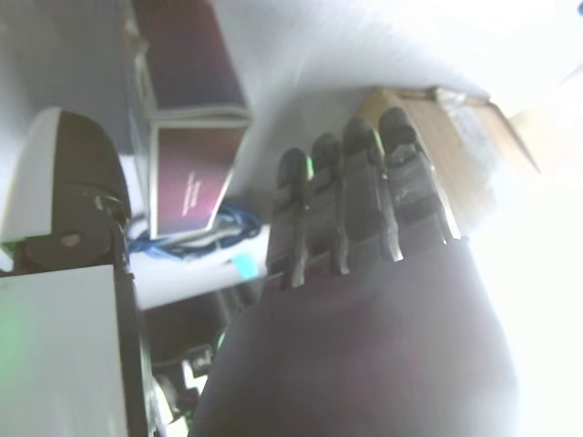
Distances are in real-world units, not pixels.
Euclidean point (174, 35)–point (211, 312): 84 centimetres
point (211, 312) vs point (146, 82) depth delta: 76 centimetres
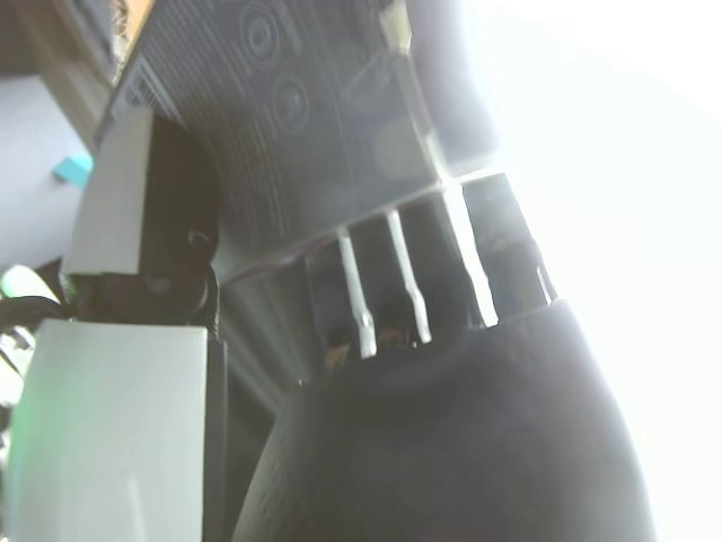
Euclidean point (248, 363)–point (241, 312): 12 centimetres
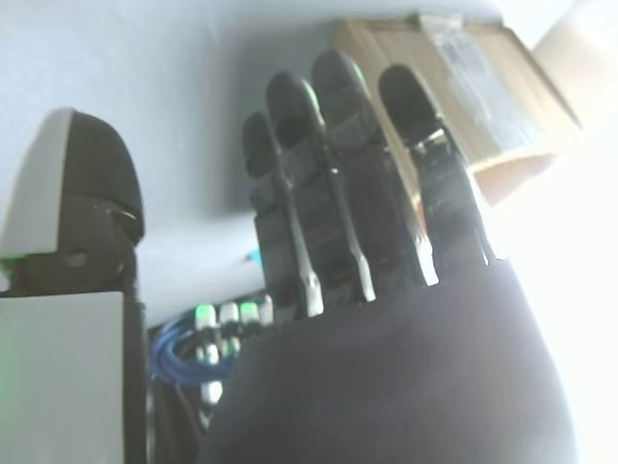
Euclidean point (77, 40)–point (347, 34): 16 centimetres
